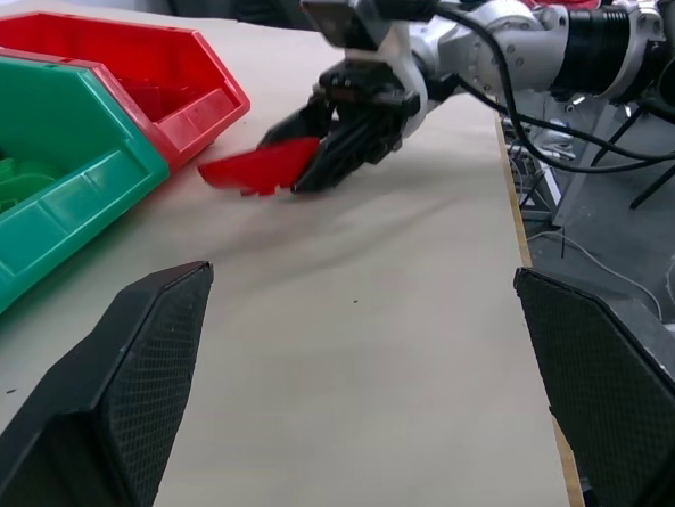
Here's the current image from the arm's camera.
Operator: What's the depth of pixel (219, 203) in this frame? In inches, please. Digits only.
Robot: 10.9
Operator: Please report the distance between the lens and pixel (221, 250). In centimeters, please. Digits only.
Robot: 23.9
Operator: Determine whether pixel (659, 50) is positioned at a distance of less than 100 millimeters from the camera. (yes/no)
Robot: No
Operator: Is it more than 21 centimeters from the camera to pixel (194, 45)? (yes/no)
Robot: Yes
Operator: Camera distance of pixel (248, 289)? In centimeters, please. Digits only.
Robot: 21.5
